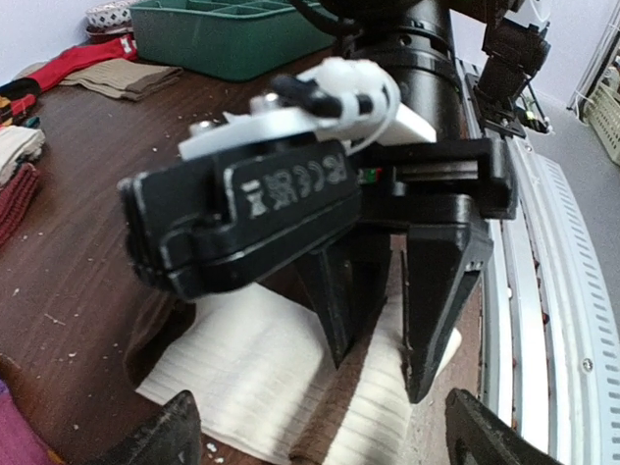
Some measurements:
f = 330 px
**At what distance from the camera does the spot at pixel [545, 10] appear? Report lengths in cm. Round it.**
Its depth is about 26 cm.

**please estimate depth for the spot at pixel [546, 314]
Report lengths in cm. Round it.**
Maybe 18 cm.

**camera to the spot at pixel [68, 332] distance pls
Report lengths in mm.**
The depth is 145 mm.

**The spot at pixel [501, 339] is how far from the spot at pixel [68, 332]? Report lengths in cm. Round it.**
My estimate is 26 cm.

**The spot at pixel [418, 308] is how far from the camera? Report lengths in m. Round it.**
0.11 m from the camera.

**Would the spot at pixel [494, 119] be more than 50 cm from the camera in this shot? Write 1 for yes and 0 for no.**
0

